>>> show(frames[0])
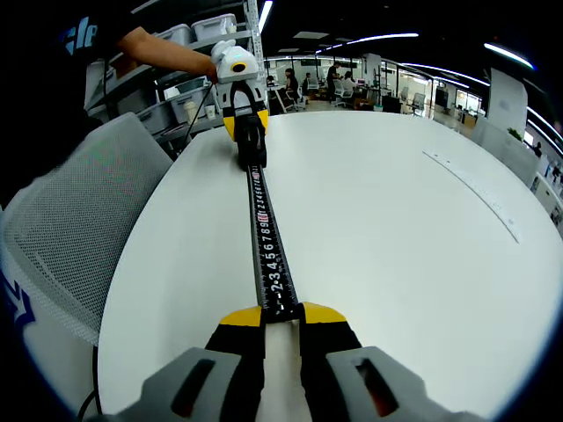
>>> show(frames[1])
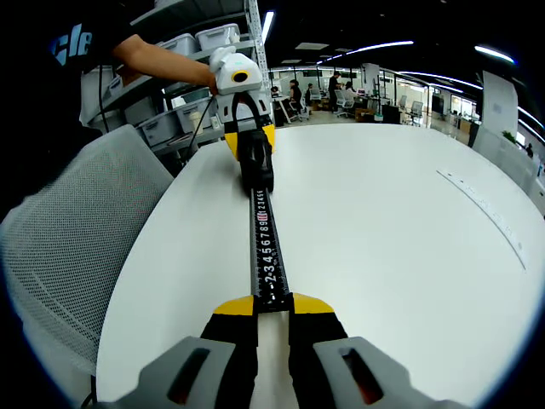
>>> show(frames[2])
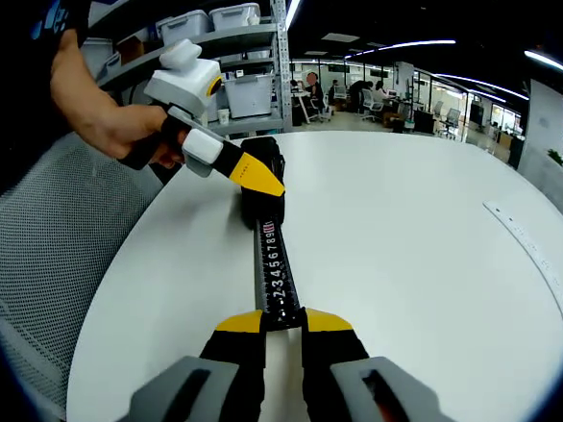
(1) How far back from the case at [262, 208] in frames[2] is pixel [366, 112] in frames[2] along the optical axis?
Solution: 414.5 centimetres.
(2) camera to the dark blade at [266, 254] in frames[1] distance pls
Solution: 15.3 centimetres.
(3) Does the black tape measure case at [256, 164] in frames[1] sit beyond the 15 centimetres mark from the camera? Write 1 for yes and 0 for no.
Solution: 1
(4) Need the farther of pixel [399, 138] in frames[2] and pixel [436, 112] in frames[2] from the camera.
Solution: Pixel [436, 112] in frames[2].
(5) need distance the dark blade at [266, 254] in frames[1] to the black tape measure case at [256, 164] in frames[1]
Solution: 12.8 centimetres.
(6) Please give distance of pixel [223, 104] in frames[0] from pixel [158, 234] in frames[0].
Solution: 25.8 centimetres.
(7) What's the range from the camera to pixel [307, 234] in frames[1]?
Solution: 18.5 centimetres.
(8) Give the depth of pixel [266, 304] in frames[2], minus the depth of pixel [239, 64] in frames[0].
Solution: -11.7 centimetres.
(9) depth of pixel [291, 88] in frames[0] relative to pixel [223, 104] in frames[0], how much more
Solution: 343.7 centimetres.
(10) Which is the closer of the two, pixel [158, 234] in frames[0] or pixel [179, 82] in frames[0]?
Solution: Pixel [158, 234] in frames[0].
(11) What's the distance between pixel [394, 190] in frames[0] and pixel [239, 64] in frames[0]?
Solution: 32.4 centimetres.
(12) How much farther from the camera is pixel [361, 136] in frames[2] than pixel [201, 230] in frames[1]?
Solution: 32.1 centimetres.
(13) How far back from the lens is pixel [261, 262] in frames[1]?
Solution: 14.7 centimetres.
